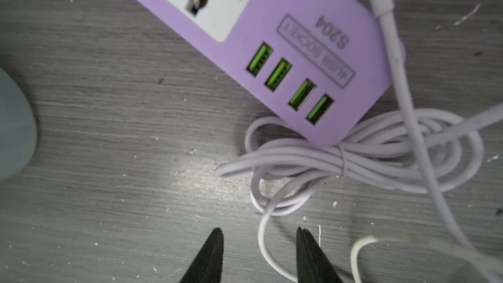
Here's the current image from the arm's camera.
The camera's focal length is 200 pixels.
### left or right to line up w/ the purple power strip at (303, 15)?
Right, as far as I can tell.

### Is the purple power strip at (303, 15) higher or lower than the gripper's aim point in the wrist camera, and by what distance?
Should be 87 mm up.

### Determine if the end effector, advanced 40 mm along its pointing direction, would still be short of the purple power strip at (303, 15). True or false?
False.

